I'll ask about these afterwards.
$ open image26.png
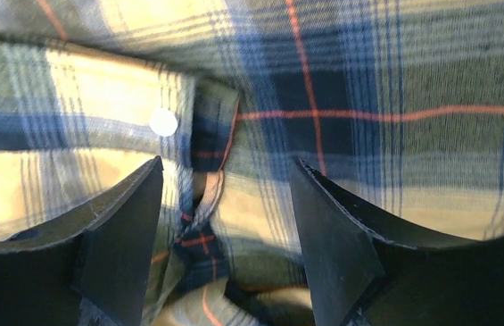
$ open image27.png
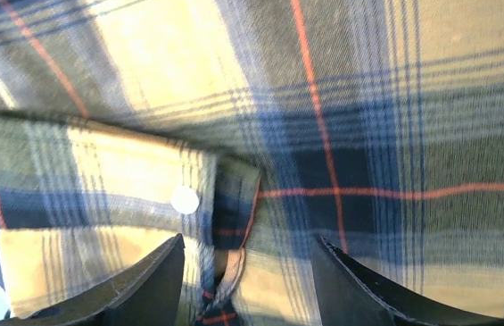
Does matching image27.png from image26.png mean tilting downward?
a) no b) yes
a
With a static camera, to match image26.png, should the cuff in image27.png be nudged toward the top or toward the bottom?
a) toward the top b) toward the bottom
a
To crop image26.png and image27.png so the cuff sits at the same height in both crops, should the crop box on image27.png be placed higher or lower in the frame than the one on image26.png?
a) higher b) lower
b
